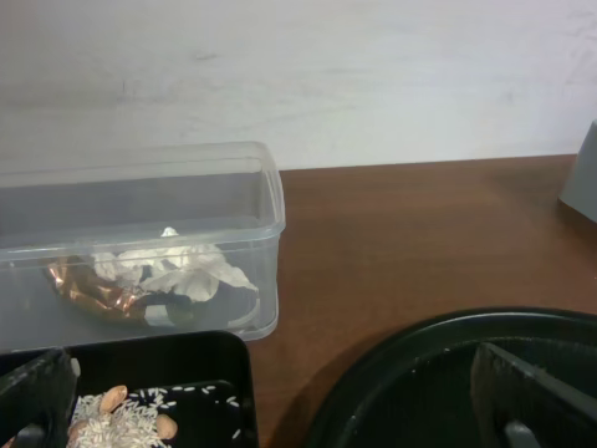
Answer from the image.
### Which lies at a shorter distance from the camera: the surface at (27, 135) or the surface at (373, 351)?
The surface at (373, 351)

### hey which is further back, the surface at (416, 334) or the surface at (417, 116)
The surface at (417, 116)

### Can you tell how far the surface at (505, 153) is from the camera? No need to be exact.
67 centimetres

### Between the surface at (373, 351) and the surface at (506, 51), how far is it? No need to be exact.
51 centimetres

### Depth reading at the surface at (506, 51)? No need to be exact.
59 centimetres

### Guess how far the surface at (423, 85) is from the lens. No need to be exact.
60 centimetres

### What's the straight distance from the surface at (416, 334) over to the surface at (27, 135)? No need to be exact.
58 centimetres

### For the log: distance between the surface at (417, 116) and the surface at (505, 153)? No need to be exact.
17 centimetres

